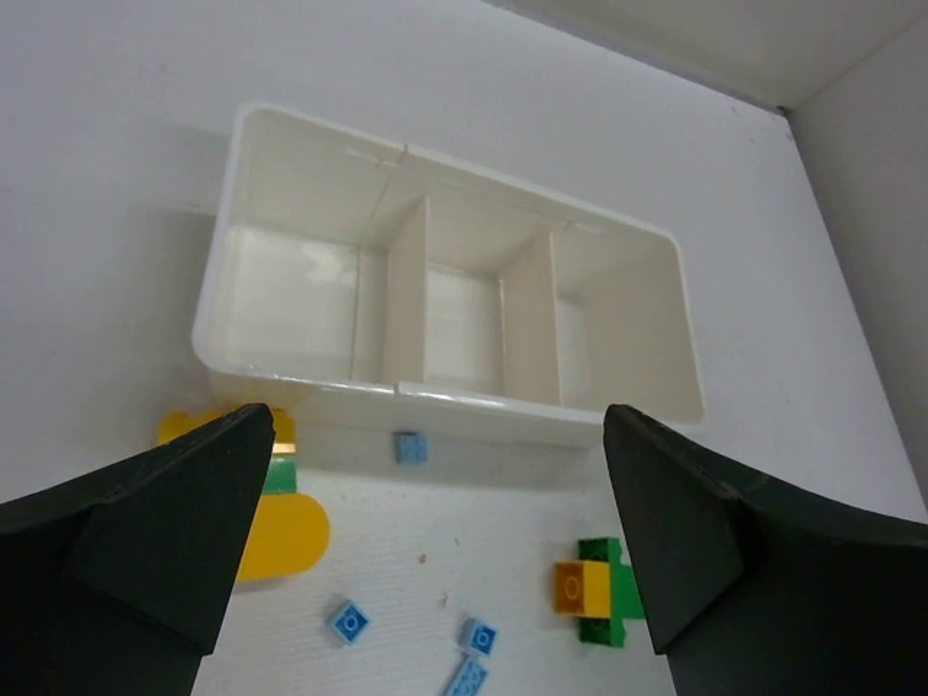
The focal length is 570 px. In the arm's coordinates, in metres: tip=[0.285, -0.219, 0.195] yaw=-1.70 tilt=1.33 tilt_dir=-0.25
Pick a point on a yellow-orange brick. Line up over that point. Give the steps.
Yellow-orange brick: pixel (283, 537)
Going straight down, the gripper lands at: (314, 507)
Offset right in the picture: about -0.013 m
Offset up in the picture: about -0.015 m
Picture right, in the arm's axes = (cos(yaw), sin(yaw)) = (cos(-1.70), sin(-1.70)) = (-0.129, -0.992)
Picture up, in the arm's axes = (-sin(yaw), cos(yaw)) = (0.992, -0.129)
Move = offset right * picture right + offset up * picture up = -0.013 * (-0.129, -0.992) + (-0.015) * (0.992, -0.129) = (-0.013, 0.015) m
Goal = tip + move = (0.285, -0.219) + (-0.013, 0.015) = (0.272, -0.204) m
Length of the move = sqrt((-0.013)^2 + 0.015^2) = 0.01985 m
Lined up to begin with (within 0.02 m)? 0.01985 < 0.02, so yes
